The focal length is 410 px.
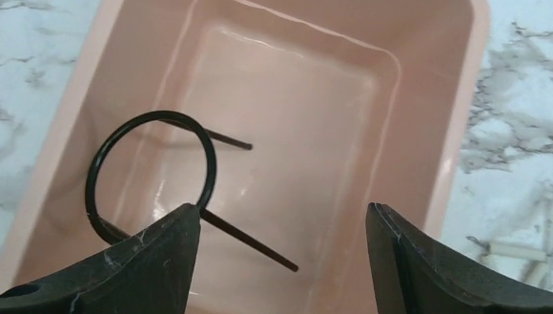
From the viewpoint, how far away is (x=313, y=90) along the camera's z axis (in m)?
0.375

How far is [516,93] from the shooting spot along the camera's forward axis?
39.5 cm

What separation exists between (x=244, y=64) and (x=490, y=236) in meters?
0.279

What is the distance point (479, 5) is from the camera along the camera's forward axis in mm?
242

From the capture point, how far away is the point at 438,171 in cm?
22.8

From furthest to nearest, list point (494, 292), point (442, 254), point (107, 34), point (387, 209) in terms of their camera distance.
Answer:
point (107, 34) > point (387, 209) > point (442, 254) > point (494, 292)

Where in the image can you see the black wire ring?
(153, 114)

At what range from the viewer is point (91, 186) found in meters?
0.246

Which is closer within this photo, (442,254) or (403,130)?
(442,254)

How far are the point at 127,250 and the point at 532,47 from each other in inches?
17.53

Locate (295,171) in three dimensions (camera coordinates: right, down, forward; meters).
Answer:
(0.017, 0.013, 0.365)

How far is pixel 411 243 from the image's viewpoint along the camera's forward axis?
10.0cm

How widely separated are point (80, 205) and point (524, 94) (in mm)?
403

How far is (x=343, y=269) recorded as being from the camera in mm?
330

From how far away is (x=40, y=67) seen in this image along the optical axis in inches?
14.30

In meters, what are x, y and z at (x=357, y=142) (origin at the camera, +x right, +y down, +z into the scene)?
(0.073, -0.013, 0.370)

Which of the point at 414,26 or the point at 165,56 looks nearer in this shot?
the point at 414,26

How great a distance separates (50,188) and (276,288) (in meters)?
0.203
